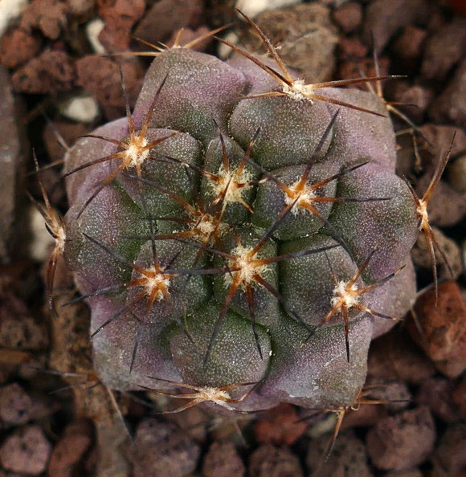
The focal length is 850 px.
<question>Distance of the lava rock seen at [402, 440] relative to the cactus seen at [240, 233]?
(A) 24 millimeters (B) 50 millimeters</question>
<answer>B</answer>
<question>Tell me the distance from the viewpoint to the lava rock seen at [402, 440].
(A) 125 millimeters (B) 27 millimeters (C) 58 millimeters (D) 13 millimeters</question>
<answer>A</answer>
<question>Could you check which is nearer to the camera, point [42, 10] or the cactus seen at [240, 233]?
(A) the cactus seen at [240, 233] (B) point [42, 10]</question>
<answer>A</answer>
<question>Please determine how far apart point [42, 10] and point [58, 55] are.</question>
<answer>7 millimeters</answer>
